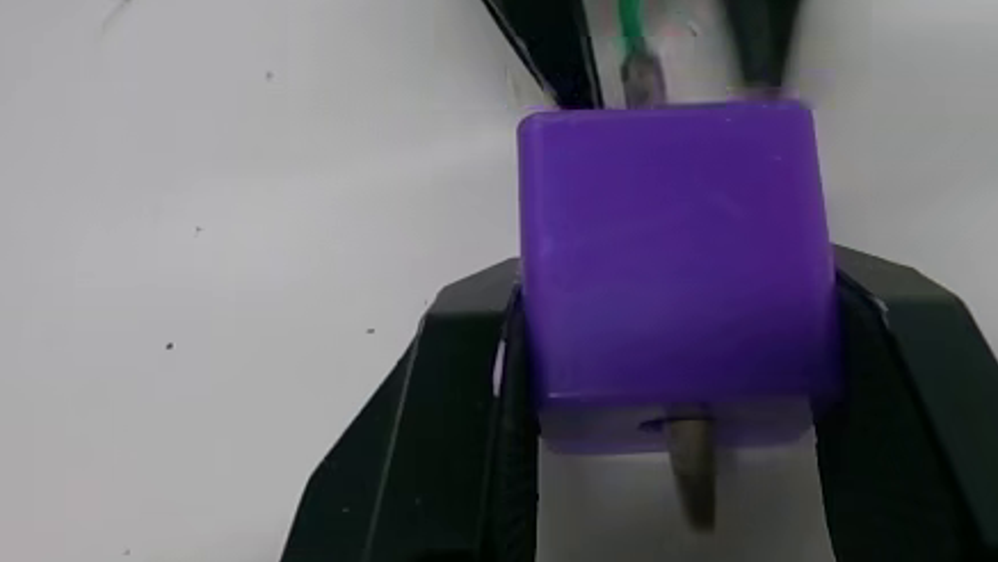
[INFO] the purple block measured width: 3 cm
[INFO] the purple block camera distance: 8 cm
